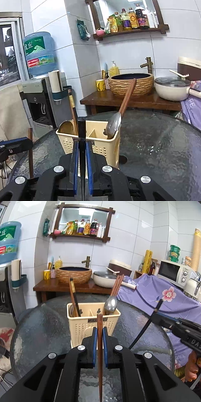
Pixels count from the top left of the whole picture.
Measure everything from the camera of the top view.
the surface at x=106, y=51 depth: 1280 mm
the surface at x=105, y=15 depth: 1133 mm
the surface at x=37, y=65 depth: 917 mm
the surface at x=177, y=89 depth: 685 mm
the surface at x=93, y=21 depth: 1190 mm
